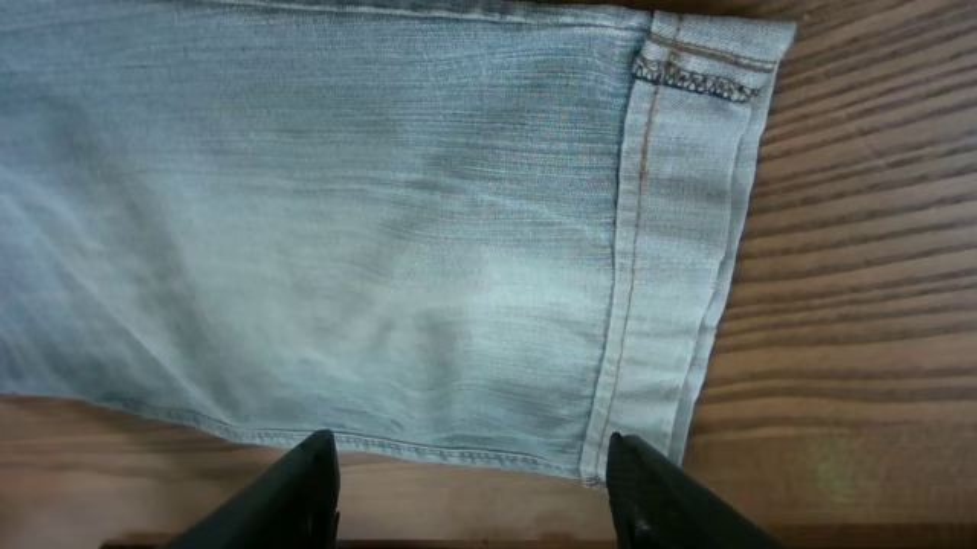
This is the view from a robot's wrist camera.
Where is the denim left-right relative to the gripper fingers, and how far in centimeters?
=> left by 6.0 centimeters
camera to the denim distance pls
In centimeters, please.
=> about 20.4 centimeters
